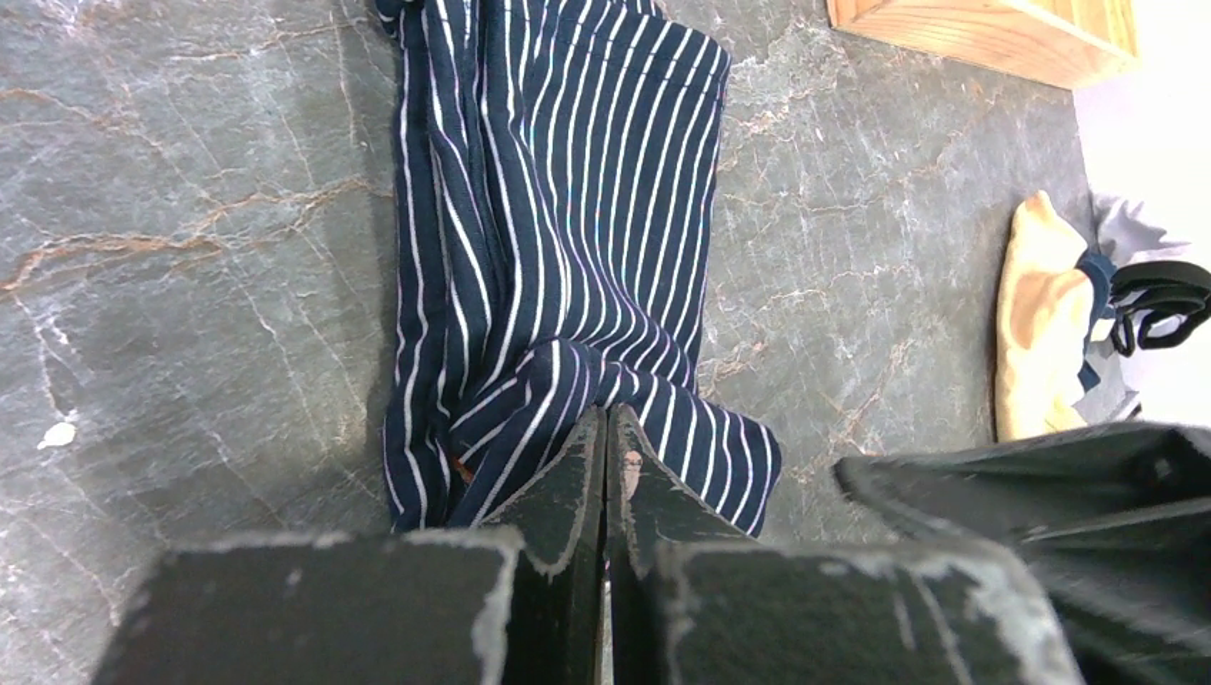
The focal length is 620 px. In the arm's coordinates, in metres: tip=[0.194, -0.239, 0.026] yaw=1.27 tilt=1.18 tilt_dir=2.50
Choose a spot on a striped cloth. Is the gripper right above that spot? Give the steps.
Striped cloth: pixel (561, 92)
Spot straight below the gripper: (556, 424)
Offset right in the image ≈ -0.005 m
Offset up in the image ≈ 0.093 m
Image right, in the arm's axes = (cos(yaw), sin(yaw)) = (cos(1.27), sin(1.27)) = (0.296, 0.955)
Image up, in the arm's axes = (-sin(yaw), cos(yaw)) = (-0.955, 0.296)
Move = offset right * image right + offset up * image up = -0.005 * (0.296, 0.955) + 0.093 * (-0.955, 0.296) = (-0.090, 0.023) m
New position = tip + move = (0.194, -0.239) + (-0.090, 0.023) = (0.104, -0.216) m
Distance to move = sqrt((-0.090)^2 + 0.023^2) = 0.093 m
Lined up (within 0.02 m)? 0.093 >= 0.02, so no
